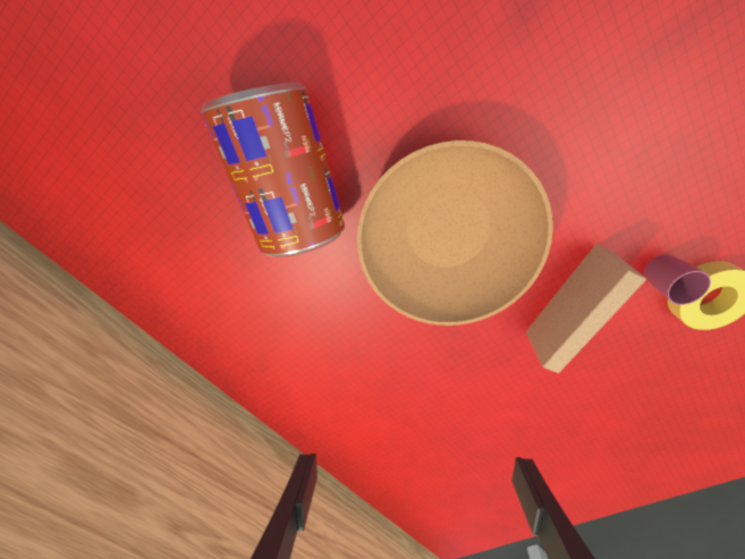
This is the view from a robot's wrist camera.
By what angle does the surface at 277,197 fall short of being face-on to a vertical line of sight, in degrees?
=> 9
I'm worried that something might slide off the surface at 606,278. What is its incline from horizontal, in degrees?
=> 90
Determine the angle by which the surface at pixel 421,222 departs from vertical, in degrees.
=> 90
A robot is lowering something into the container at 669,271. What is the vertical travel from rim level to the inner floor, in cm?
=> 3.5
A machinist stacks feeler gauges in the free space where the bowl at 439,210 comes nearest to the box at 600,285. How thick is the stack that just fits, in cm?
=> 5.2
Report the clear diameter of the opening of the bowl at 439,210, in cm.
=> 15.2
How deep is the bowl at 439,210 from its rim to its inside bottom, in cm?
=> 4.0
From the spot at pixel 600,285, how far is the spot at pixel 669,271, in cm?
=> 6.6
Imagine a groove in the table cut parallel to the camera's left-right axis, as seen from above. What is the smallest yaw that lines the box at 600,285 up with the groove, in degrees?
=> 68
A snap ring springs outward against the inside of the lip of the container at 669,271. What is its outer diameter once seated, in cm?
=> 3.1
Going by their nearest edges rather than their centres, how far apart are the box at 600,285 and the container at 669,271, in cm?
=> 3.7
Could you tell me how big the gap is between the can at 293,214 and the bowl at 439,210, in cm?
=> 1.2
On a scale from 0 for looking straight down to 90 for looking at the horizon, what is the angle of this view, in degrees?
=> 28
